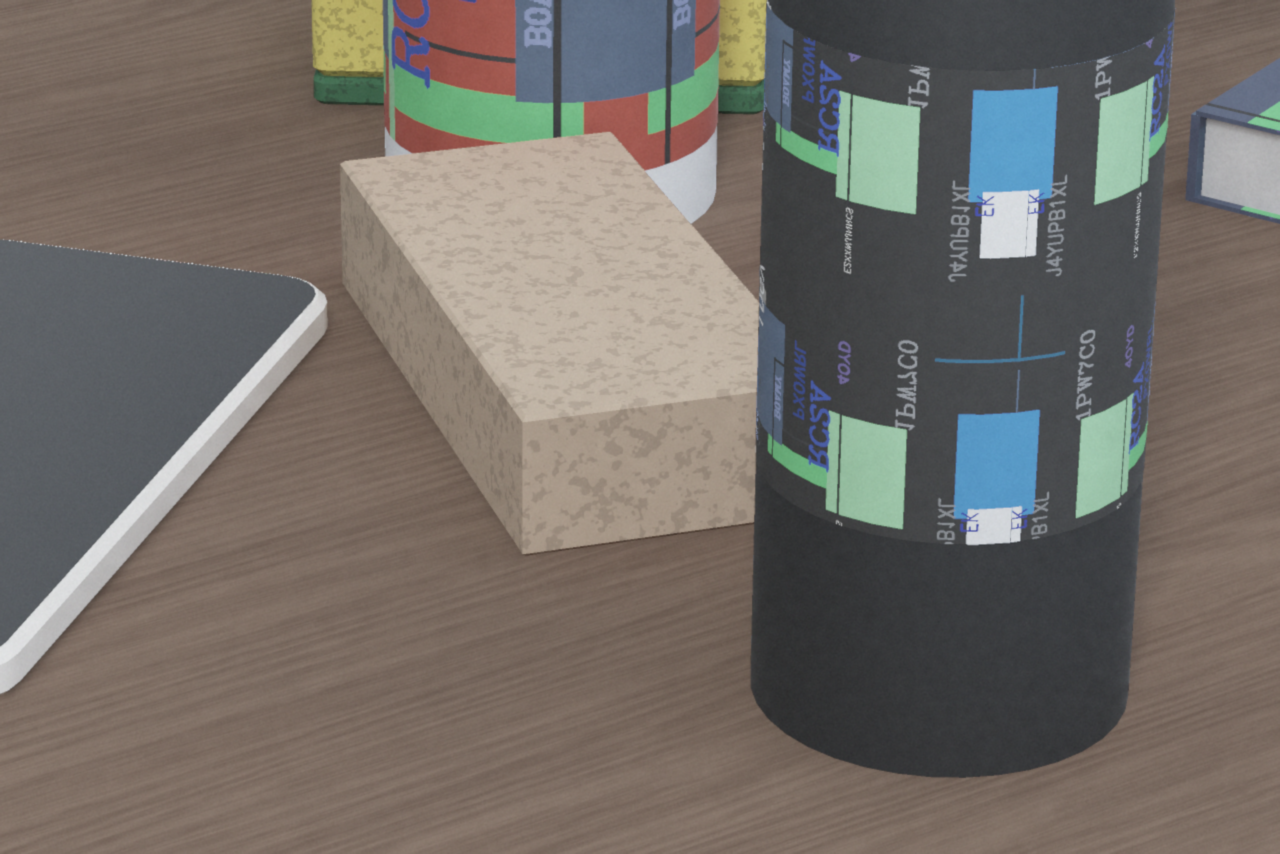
What's the camera depth reading for the spot at pixel (786, 10)? Measure in cm. Reply in plain English. -> The camera is separated from the spot at pixel (786, 10) by 63.2 centimetres.
Need depth of the box at (561, 335) from the camera. Measure in cm. Reply in plain English. -> From the lens, the box at (561, 335) is about 75.0 centimetres away.
How far away does the spot at pixel (586, 329) sit from the point where this was shot? Measure in cm. Reply in plain English. -> From where the picture was taken, the spot at pixel (586, 329) is about 75.2 centimetres away.
Estimate the camera's range to the spot at pixel (999, 615). Measure in cm. Reply in plain English. -> Seen from the camera, the spot at pixel (999, 615) lies at a depth of 65.5 centimetres.
Depth reading at the spot at pixel (1224, 850)? Measure in cm. Reply in plain English. -> The photo places the spot at pixel (1224, 850) at a depth of 64.8 centimetres.
